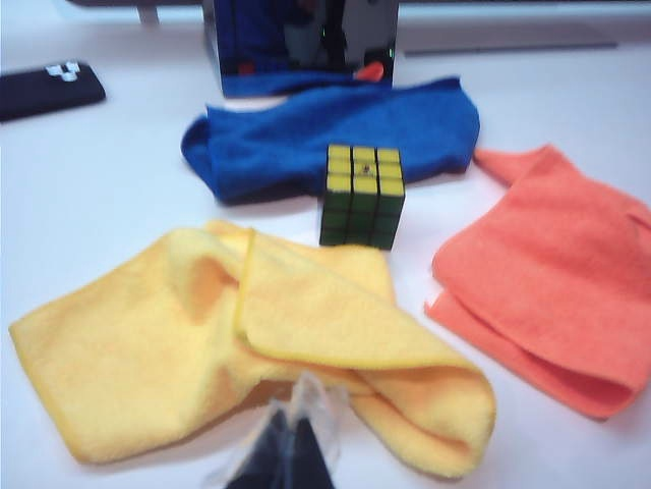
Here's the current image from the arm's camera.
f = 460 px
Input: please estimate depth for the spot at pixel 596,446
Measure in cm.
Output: About 26 centimeters.
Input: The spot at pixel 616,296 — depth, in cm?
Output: About 34 centimeters.
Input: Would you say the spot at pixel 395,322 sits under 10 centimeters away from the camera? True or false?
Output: False.
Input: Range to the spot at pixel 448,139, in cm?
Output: About 45 centimeters.
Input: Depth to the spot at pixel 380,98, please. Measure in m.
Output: About 0.51 meters.
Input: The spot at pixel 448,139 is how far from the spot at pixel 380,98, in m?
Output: About 0.10 meters.
